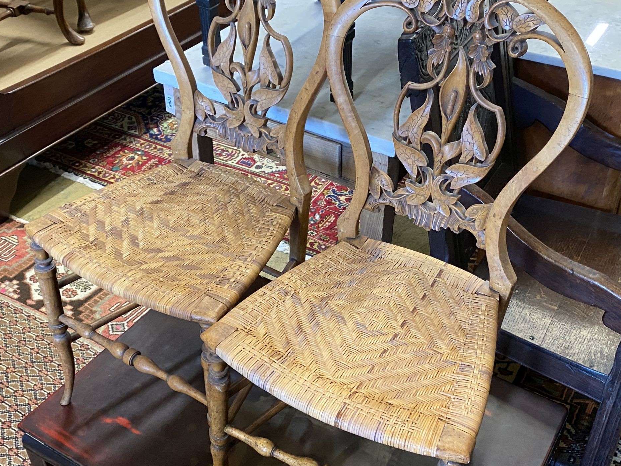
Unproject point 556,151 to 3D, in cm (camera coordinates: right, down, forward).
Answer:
(43, -14, 123)

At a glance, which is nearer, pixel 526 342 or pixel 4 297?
pixel 526 342

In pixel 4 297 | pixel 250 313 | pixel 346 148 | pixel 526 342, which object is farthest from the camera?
pixel 4 297

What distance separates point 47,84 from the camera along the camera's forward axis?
260 cm

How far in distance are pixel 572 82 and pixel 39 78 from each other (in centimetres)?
201

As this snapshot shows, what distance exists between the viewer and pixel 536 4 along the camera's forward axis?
117cm

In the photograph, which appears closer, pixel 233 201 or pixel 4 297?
pixel 233 201

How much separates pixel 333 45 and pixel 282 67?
70 cm

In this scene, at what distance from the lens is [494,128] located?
189 centimetres

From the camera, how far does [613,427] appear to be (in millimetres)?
1486

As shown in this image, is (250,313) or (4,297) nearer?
(250,313)

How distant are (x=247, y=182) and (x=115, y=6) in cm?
199

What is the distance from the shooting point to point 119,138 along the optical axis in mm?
2942

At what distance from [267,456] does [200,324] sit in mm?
304

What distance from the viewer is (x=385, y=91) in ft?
6.50

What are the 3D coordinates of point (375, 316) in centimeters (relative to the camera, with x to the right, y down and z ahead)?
(12, 16, 134)

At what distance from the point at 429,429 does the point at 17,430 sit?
1.20m

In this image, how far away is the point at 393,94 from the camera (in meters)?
1.97

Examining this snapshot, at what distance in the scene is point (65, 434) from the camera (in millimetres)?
1546

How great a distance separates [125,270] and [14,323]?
0.91 meters

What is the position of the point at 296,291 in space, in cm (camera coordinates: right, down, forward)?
(-3, 11, 139)

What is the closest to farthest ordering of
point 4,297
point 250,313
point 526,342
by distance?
point 250,313, point 526,342, point 4,297

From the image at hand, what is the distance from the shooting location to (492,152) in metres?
1.30
